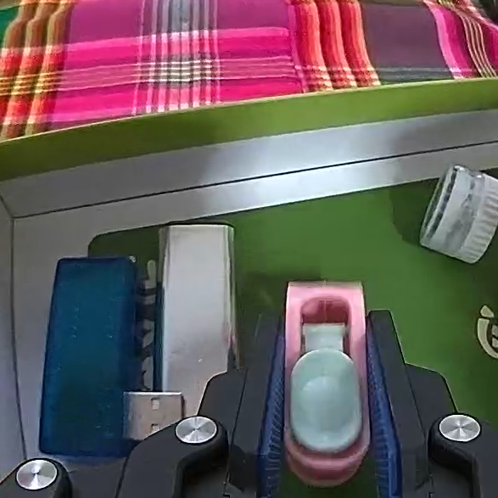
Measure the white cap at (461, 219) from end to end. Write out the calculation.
Real size ~ 2.6 cm
Endpoints: (448, 255), (479, 172)
Apparent size = sqrt((479 - 448)**2 + (255 - 172)**2) = 89 px
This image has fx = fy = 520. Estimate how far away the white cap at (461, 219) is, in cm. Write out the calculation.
Depth = focal length * real size / apparent size = 520 * 2.6 / 89 = 15.2 cm
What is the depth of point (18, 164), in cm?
13.0
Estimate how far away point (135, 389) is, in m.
0.12
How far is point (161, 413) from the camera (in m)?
0.11
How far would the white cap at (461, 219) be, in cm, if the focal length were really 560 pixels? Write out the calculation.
Depth = focal length * real size / apparent size = 560 * 2.6 / 89 = 16.4 cm
